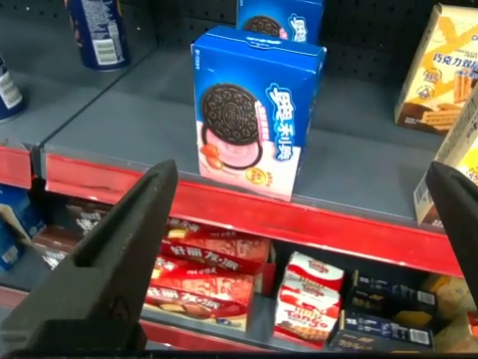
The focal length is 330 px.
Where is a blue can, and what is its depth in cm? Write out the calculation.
Location: (96, 14)
Endpoints: (75, 38), (124, 27)
Apparent span = √((124 − 75)² + (38 − 27)²) = 50 px
Physical span ≈ 6.6 cm
Distance from the camera = focal length × physical span ÷ apparent span = 330 × 6.6 ÷ 50 = 43.6 cm
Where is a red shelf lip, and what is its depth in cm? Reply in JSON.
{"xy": [308, 225], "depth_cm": 33.5}
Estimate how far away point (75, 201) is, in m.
0.622
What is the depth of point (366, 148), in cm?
40.9
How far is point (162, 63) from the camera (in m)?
0.505
